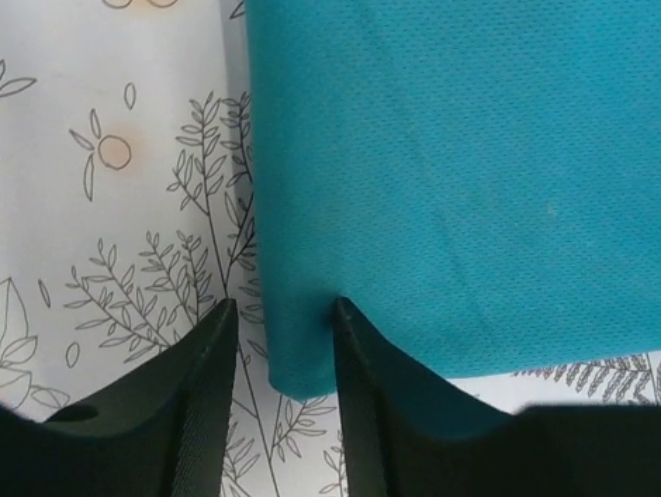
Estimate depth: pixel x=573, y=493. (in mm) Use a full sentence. Measured from the camera, pixel x=573, y=493 is 32 millimetres away.
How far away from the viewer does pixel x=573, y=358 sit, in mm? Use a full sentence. The distance from the camera to pixel x=573, y=358 is 162 millimetres.
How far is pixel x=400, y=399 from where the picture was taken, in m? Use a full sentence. The depth of pixel x=400, y=399 is 0.083 metres.
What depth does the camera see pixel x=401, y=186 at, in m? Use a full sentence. The estimated depth of pixel x=401, y=186 from the camera is 0.141 metres.
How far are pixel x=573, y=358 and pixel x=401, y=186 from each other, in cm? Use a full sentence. The 3D distance between pixel x=573, y=358 and pixel x=401, y=186 comes to 7.2 centimetres.
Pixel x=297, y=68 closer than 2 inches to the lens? no
